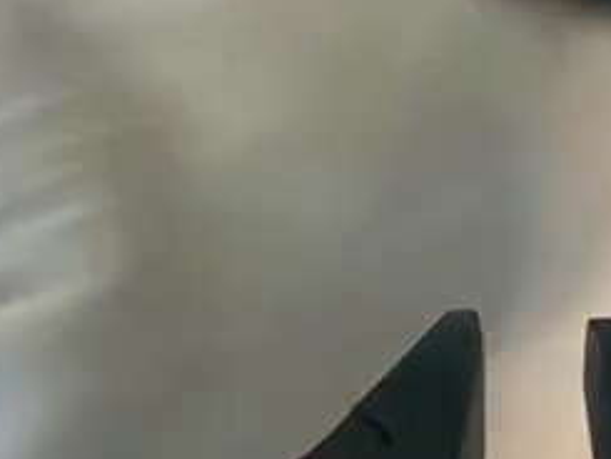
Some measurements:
What is the true 3D distance from the surface at x=460, y=323 to the surface at x=547, y=13 (inches)?
about 5.7 inches
distance from the surface at x=512, y=422 to the surface at x=599, y=365 (inches)?
about 4.5 inches
Is the surface at x=512, y=422 farther from the camera than the surface at x=599, y=365, or is it the other way around?
the surface at x=512, y=422
